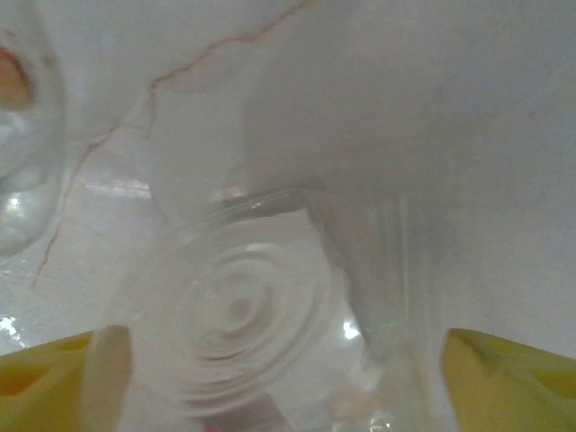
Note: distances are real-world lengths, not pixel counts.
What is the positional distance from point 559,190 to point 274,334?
0.094 m

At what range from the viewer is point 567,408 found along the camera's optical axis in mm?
59

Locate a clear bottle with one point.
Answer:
(233, 317)

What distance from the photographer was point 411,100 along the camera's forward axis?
0.088 m

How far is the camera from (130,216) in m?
0.108

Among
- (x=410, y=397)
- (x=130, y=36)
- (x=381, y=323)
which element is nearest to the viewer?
(x=130, y=36)

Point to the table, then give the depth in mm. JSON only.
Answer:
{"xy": [456, 99], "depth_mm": 88}

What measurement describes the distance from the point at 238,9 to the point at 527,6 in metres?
0.060

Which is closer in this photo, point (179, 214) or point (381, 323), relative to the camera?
point (179, 214)

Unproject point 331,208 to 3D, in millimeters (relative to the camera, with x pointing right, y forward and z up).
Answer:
(12, 106, 2)

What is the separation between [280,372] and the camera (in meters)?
0.134

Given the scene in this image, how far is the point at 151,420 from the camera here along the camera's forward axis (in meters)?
0.148

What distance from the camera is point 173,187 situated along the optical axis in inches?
4.02

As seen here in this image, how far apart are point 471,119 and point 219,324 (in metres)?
0.097

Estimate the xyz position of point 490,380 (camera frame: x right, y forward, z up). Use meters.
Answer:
(0.041, 0.075, -0.033)

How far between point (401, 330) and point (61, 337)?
126 mm

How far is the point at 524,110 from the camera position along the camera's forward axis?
8.9 centimetres

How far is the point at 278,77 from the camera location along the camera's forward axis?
8.6 centimetres

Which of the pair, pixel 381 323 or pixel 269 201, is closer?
pixel 269 201
